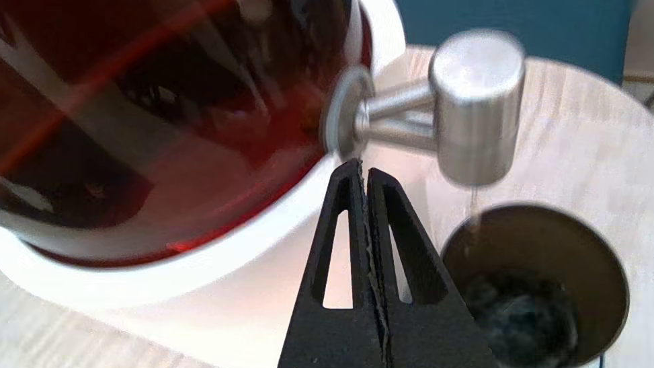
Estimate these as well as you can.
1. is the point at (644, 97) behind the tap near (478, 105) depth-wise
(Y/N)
Y
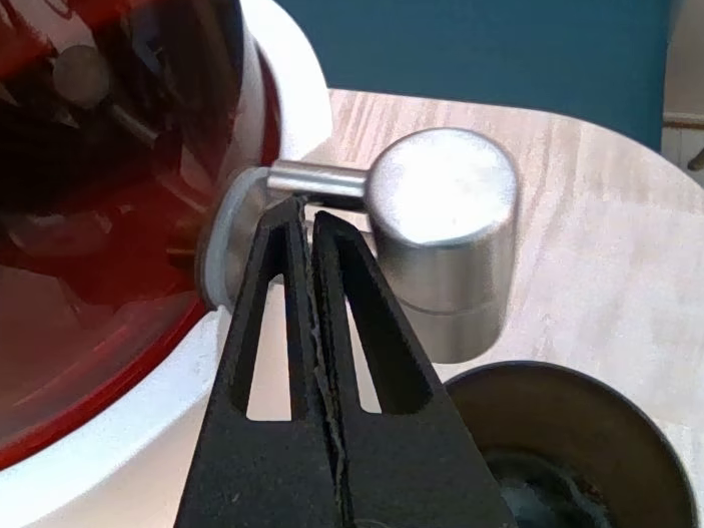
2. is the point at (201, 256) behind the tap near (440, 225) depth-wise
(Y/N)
Y
